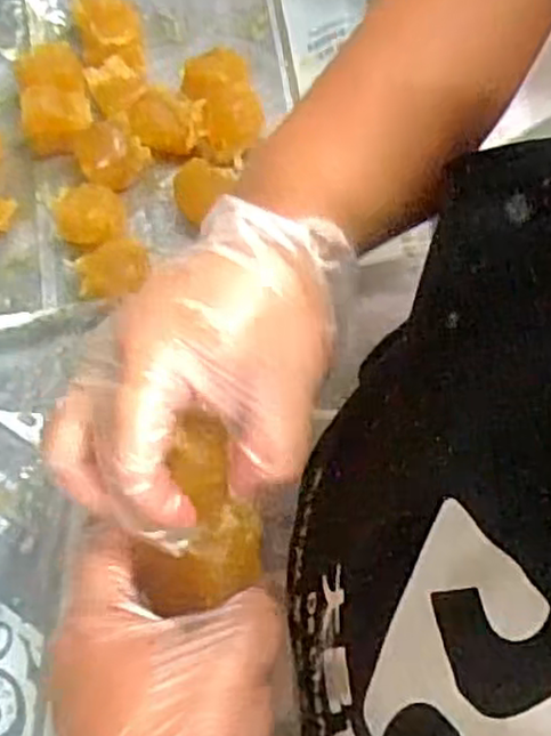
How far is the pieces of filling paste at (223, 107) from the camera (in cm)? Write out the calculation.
Edges: (206, 52), (238, 163)
Physical size: about 8.9 cm
Apparent size = sqrt((238 - 206)^2 + (163 - 52)^2) = 116 px
Focal length: about 790 px
Distance = focal length * physical size / apparent size = 790 * 8.9 / 116 = 60.6 cm
